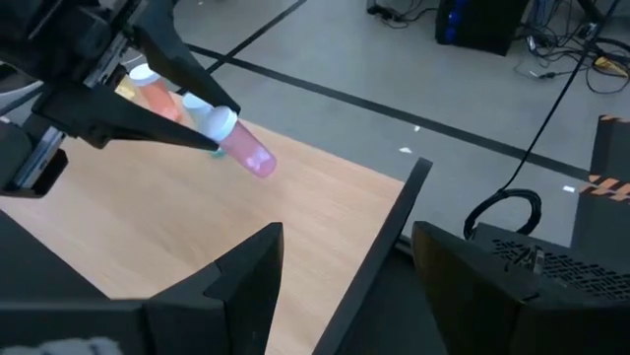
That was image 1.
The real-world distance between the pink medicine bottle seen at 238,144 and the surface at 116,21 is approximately 0.10 m.
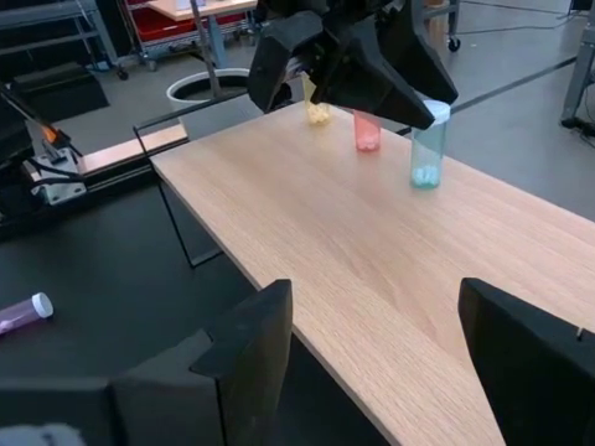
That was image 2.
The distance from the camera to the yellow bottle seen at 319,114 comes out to 0.41 m.
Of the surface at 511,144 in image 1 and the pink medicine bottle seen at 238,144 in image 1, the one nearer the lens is the pink medicine bottle seen at 238,144 in image 1.
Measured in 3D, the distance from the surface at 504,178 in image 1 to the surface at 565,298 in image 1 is 1.61 m.
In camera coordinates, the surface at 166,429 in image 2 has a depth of 0.05 m.
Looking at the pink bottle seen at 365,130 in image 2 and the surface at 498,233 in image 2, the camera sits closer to the surface at 498,233 in image 2.
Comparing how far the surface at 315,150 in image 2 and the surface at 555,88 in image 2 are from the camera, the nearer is the surface at 315,150 in image 2.
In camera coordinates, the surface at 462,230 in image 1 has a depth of 1.31 m.
